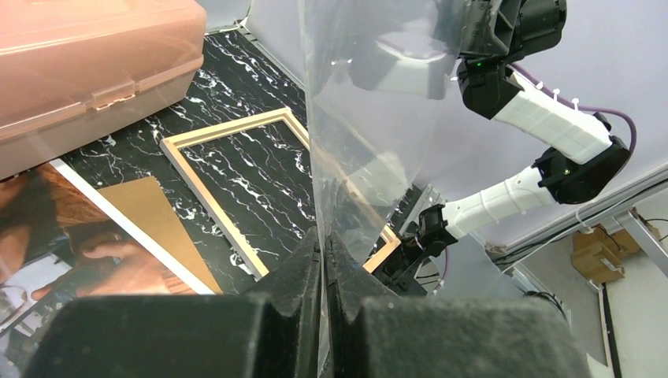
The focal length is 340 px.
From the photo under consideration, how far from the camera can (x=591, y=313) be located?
250.6 centimetres

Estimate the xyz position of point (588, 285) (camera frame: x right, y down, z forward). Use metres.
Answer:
(2.124, 0.758, 2.736)

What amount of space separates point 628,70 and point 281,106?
73.7 centimetres

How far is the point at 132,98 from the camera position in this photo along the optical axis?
1.777 ft

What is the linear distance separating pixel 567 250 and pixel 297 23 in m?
3.040

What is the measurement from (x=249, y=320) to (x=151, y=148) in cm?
67.6

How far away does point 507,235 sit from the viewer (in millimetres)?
939

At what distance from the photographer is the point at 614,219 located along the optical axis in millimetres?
762

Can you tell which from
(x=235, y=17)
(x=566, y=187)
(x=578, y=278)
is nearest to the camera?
(x=566, y=187)

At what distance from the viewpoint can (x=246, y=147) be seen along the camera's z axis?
29.29 inches

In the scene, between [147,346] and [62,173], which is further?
[62,173]

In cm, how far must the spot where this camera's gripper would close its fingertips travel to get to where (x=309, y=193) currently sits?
61.4

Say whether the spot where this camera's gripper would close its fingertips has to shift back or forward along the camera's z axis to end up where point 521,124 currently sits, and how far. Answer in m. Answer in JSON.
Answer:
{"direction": "forward", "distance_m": 0.330}

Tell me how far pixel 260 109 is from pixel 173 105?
206mm

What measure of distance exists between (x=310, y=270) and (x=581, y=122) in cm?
55.0

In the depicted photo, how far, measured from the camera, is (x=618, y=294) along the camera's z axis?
2.661 m

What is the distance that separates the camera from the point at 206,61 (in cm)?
84.3

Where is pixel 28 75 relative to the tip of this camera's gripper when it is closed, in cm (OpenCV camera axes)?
(-34.9, -15.4, 24.6)

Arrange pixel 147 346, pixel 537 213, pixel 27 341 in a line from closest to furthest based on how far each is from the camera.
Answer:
1. pixel 147 346
2. pixel 27 341
3. pixel 537 213

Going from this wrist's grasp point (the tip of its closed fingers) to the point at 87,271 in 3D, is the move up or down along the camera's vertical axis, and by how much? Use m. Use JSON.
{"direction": "down", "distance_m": 0.091}

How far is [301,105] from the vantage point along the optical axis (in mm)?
938

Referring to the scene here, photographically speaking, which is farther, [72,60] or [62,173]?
[62,173]

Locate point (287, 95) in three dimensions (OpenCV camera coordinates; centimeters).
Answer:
(-10.9, -26.4, 92.9)

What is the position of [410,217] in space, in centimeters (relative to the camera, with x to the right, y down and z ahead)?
(21.5, 6.6, 89.1)

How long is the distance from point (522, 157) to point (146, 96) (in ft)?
2.812

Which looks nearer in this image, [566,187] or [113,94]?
[113,94]

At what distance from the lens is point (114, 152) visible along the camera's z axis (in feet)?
1.919
